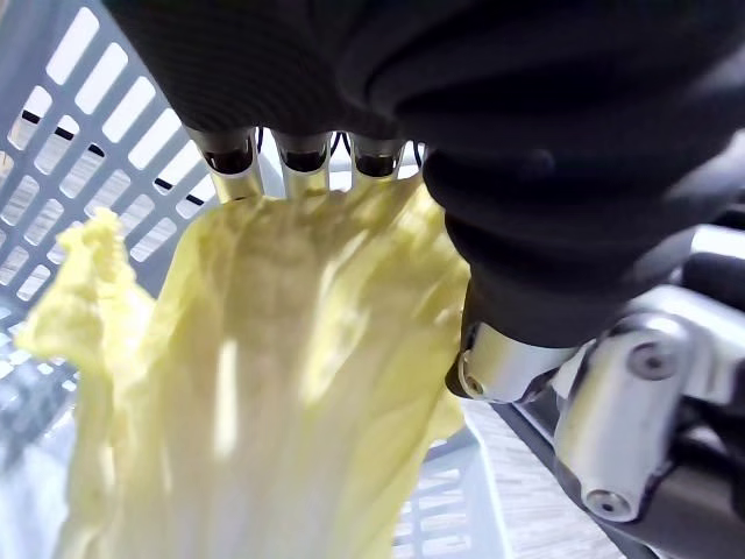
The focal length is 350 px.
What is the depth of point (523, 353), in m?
0.091
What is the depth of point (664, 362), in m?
0.073
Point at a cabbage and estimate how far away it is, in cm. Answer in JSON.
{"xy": [262, 408], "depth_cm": 11.5}
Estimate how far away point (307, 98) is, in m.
0.074
